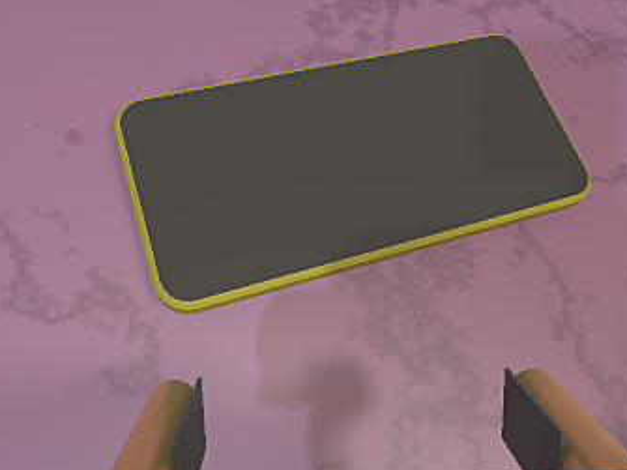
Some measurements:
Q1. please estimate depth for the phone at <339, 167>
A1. 18.7 cm

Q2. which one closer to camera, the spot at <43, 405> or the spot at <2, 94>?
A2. The spot at <43, 405>

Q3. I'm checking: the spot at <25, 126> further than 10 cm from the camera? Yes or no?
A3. Yes

